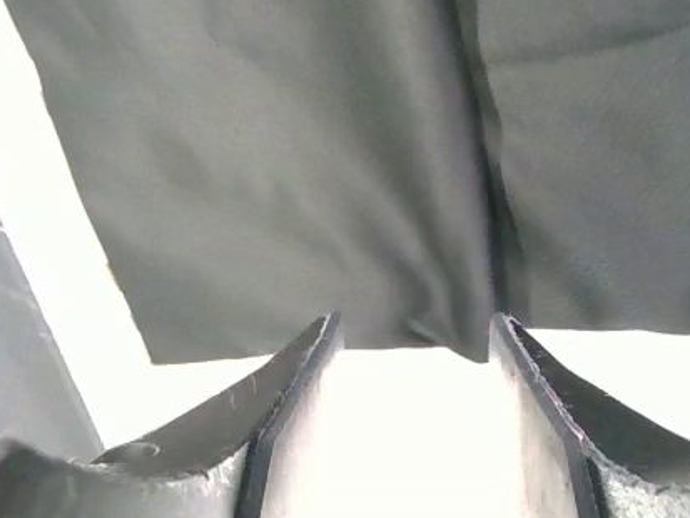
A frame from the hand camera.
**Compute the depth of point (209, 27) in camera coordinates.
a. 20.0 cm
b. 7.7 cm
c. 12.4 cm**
a.

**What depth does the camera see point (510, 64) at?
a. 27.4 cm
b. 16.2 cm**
b.

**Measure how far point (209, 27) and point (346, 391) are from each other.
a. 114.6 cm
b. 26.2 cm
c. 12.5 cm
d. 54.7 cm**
c.

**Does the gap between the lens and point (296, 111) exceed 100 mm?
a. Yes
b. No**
a.

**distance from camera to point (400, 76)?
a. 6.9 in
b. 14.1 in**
a.

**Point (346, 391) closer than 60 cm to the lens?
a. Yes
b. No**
a.

